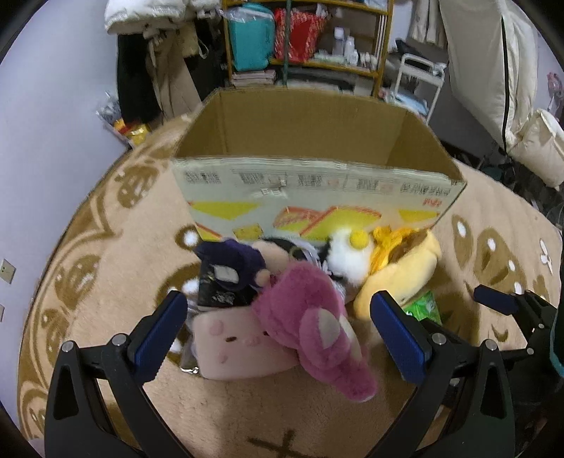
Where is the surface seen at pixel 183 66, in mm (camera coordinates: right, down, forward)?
(-425, -730, 693)

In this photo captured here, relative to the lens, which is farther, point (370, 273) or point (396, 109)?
point (396, 109)

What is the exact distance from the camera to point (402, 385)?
0.146 m

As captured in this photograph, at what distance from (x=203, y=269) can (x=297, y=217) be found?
0.094 meters

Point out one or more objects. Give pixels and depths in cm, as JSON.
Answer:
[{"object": "open cardboard box", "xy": [317, 183], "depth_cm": 14.5}, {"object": "dark purple plush", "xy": [233, 264], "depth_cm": 13.2}, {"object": "pink plush bear", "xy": [317, 317], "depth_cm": 9.9}, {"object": "patterned rug", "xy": [106, 247], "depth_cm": 23.6}, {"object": "pale pink cushion toy", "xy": [233, 352], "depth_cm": 12.5}, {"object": "yellow bobble", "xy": [359, 239], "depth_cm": 16.1}]

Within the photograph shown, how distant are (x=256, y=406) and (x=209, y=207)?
0.584 feet

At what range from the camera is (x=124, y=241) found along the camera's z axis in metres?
0.232

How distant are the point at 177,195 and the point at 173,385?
23.5 cm

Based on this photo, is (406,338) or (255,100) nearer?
(406,338)

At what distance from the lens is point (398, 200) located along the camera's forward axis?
0.514 ft

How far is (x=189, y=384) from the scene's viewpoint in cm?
15.1

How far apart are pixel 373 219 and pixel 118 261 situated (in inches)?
11.39

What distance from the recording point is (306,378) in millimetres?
158

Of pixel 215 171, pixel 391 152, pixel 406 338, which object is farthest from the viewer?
pixel 391 152

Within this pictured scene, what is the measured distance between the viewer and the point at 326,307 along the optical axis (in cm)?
10.8

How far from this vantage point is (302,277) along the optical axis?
0.378 ft

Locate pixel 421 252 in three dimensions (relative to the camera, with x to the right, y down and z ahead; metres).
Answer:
(0.124, 0.019, 0.159)

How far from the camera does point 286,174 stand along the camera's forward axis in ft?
0.455
